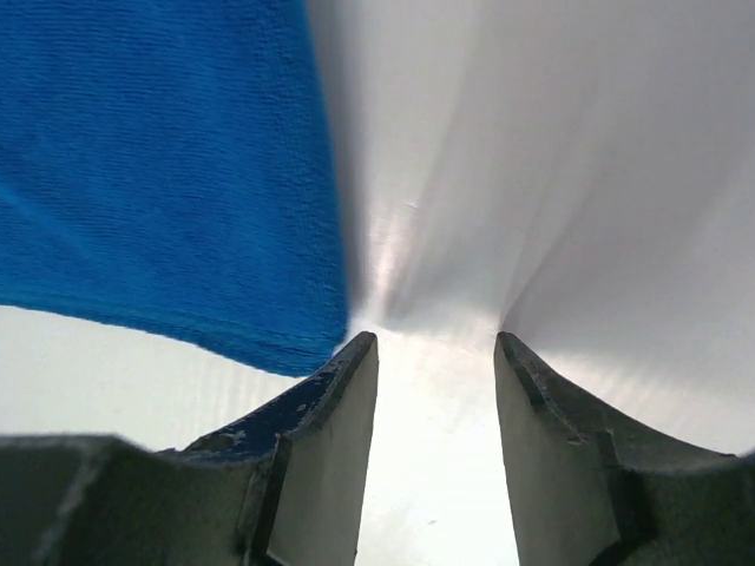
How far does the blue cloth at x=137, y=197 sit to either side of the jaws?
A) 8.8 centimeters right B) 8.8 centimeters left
B
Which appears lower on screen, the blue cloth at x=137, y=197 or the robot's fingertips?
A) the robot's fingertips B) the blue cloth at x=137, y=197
A
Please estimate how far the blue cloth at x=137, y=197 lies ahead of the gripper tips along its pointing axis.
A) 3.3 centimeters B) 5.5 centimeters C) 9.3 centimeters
A
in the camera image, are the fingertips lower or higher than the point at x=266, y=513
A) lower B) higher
B
